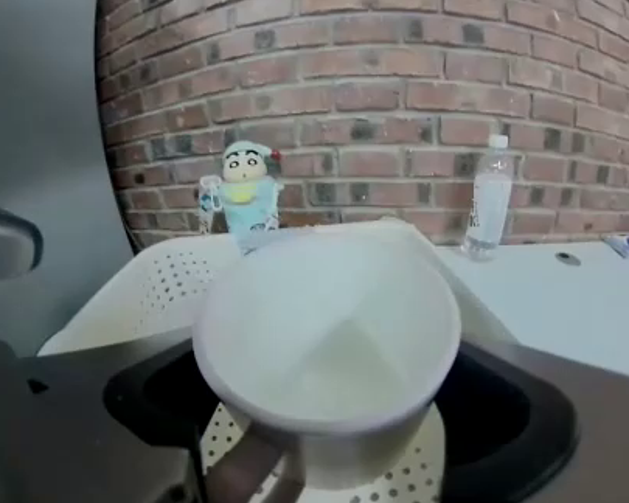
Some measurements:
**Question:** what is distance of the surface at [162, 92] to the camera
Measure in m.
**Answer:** 0.384 m.

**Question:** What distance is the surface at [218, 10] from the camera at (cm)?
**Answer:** 28.7 cm.

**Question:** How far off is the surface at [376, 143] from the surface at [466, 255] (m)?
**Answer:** 0.272 m.

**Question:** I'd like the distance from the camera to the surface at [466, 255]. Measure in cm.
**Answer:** 39.9 cm.

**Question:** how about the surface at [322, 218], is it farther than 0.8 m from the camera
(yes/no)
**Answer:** No.

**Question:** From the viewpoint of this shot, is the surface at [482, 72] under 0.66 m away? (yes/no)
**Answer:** Yes.

